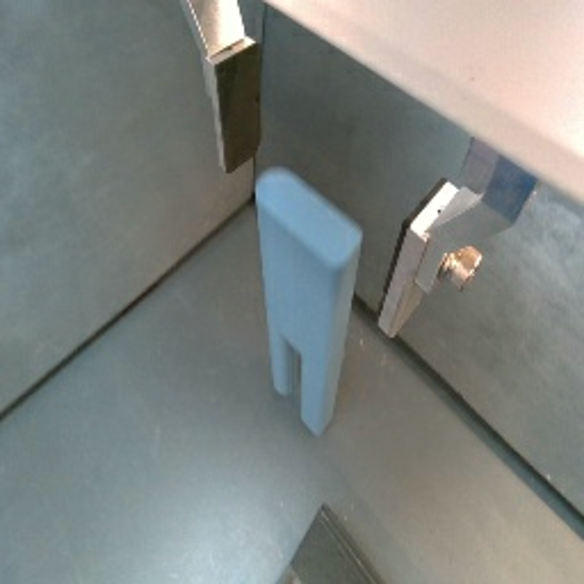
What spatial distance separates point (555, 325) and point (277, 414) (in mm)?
197

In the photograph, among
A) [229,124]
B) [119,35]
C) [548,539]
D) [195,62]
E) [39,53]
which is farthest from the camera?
[195,62]

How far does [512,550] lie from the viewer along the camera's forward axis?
229 mm

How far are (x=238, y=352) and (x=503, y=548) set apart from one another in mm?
212

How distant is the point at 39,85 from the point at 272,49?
203 millimetres

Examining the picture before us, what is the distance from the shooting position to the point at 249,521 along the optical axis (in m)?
0.24

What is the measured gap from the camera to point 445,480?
24.9cm

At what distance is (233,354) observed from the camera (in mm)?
296

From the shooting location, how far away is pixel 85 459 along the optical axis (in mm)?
261

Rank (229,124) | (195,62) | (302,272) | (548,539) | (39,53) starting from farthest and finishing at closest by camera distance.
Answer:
(195,62), (39,53), (548,539), (302,272), (229,124)

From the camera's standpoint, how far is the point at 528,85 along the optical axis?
0.06 m

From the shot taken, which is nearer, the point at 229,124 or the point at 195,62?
the point at 229,124

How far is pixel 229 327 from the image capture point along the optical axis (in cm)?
30.8

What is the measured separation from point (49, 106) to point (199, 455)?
0.764ft

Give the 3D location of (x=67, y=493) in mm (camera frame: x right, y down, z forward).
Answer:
(-155, 106, 251)

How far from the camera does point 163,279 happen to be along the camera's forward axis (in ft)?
1.09

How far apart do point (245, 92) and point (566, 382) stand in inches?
9.56

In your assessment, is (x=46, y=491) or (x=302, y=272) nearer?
(x=302, y=272)

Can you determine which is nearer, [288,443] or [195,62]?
[288,443]

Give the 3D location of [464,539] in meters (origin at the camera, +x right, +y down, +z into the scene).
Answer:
(0.118, 0.121, 0.232)

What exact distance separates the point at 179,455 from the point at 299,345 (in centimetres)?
12.2

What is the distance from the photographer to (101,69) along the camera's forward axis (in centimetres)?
29.1

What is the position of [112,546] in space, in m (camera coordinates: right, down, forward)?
(-0.115, 0.126, 0.236)
